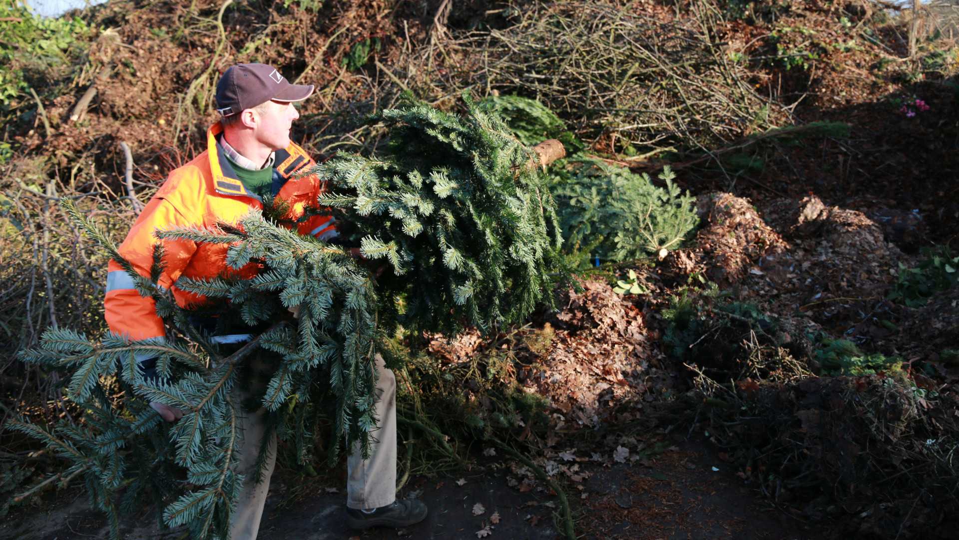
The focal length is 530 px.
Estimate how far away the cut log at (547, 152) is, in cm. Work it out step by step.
Edge pixels: (537, 156), (563, 144)
Real size ≈ 17.0 cm
Size in the image = √((563 - 537)² + (156 - 144)²) = 29 px
Distance = focal length × real size / size in the image = 530 × 17.0 / 29 = 310.7 cm
